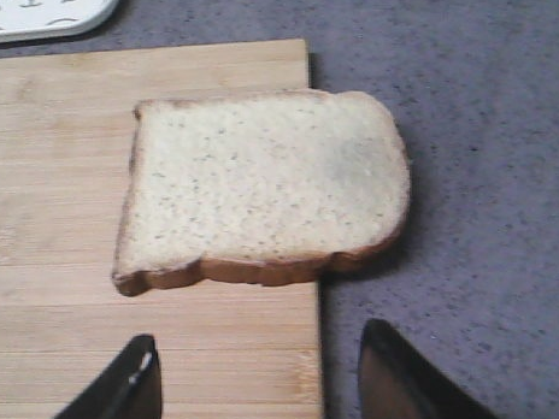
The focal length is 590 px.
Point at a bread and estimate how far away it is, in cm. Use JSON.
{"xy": [276, 188], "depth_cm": 28.2}
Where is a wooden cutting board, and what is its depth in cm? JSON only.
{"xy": [0, 154], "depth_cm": 34.0}
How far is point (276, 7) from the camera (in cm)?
40.6
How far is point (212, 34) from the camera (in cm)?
39.9
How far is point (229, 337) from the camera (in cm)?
26.2
